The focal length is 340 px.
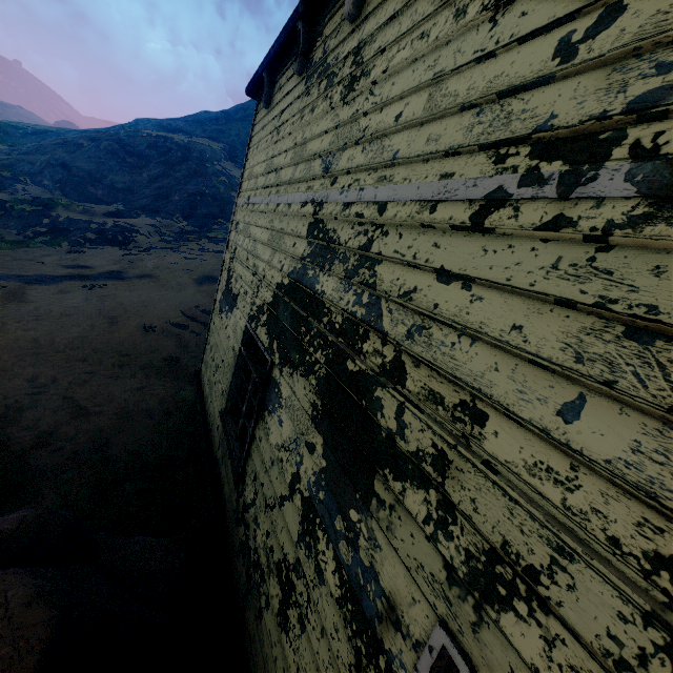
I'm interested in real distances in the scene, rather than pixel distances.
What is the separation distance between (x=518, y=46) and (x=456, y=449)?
172cm

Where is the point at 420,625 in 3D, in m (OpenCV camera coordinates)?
(0.35, 1.21, 1.41)

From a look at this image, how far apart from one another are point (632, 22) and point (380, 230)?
4.29 ft

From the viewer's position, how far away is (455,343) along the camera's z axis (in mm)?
1481

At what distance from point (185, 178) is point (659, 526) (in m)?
33.2

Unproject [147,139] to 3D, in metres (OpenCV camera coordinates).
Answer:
(-16.85, -17.61, 30.05)

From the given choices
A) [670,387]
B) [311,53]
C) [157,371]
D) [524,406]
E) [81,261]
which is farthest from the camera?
[81,261]

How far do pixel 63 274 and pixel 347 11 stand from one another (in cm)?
1544

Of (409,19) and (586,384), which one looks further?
(409,19)

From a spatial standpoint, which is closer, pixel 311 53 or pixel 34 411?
pixel 311 53

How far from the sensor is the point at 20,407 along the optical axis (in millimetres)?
6656

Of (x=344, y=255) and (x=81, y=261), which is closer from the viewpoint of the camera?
(x=344, y=255)

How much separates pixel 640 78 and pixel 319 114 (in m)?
3.05

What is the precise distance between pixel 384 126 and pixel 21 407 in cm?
839

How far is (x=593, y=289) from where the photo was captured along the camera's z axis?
104 cm

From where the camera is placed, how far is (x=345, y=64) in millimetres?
3066

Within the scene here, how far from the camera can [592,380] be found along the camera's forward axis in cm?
100

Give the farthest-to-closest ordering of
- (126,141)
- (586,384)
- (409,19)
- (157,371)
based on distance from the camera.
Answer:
(126,141) → (157,371) → (409,19) → (586,384)

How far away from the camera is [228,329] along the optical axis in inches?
229

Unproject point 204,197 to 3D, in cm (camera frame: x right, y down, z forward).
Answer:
(-1012, -1068, 2580)

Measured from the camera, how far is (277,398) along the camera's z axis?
3.30m

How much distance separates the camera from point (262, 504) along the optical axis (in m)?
3.19

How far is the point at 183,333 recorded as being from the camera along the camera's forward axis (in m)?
12.1
